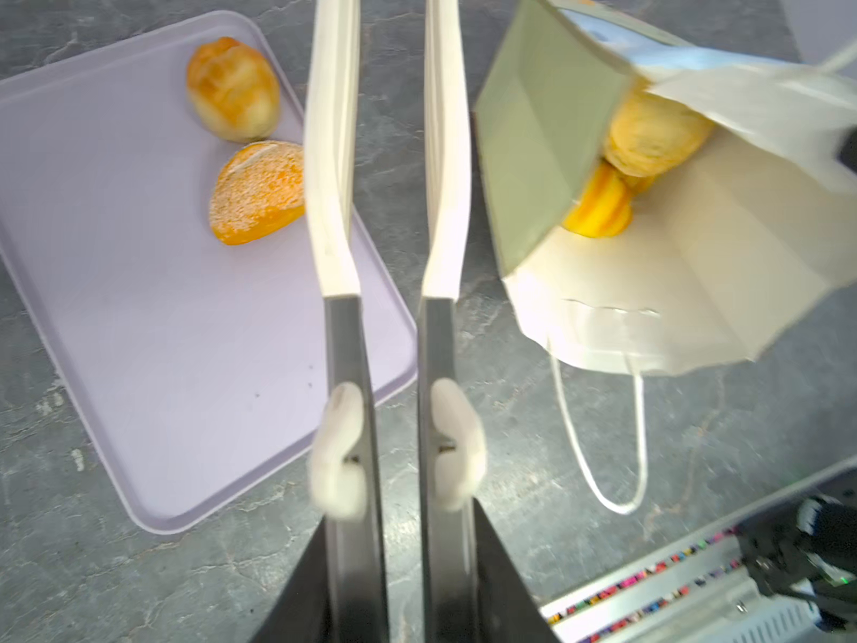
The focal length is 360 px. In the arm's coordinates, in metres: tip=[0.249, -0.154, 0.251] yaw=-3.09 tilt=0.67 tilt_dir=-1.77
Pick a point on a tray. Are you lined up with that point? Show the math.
Tray: at (180, 324)
Spot straight below the gripper: (393, 526)
Gap right in the image ≈ -0.139 m
Gap up in the image ≈ 0.086 m
Image right, in the arm's axes = (cos(yaw), sin(yaw)) = (cos(-3.09), sin(-3.09)) = (-0.999, -0.052)
Image up, in the arm's axes = (-sin(yaw), cos(yaw)) = (0.052, -0.999)
Move = gap right * image right + gap up * image up = -0.139 * (-0.999, -0.052) + 0.086 * (0.052, -0.999) = (0.143, -0.079) m
Target = tip + move = (0.249, -0.154) + (0.143, -0.079) = (0.392, -0.233) m
Length of the move = sqrt(0.143^2 + (-0.079)^2) = 0.163 m
Lined up (within 0.02 m)? 0.163 >= 0.02, so no
